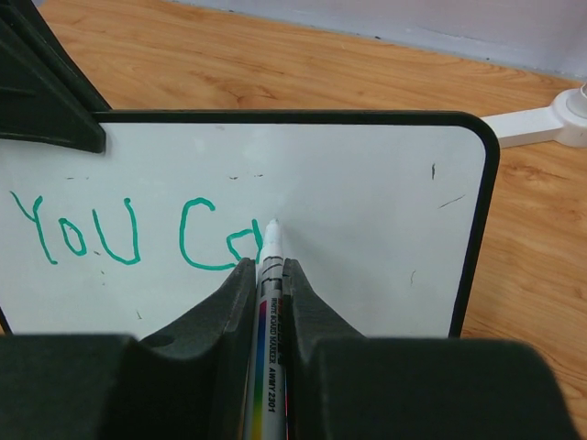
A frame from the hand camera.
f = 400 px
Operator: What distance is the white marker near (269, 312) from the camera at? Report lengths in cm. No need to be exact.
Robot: 12
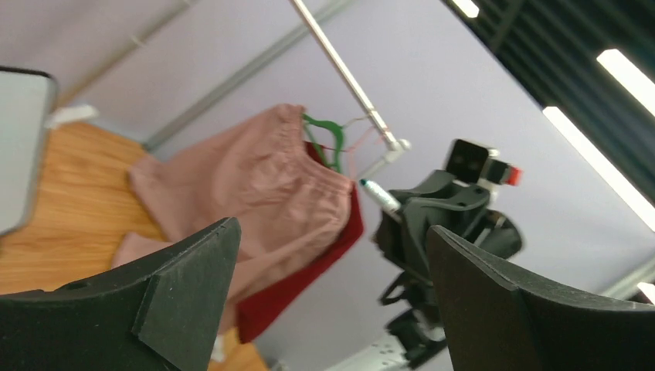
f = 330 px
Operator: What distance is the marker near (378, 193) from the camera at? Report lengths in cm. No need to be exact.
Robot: 20
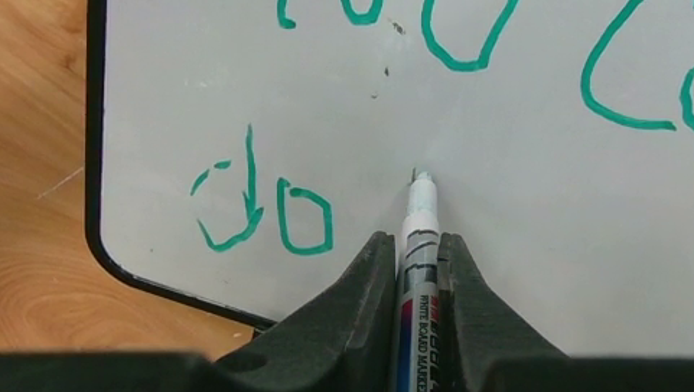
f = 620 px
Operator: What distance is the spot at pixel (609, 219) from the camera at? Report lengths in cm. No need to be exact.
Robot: 20
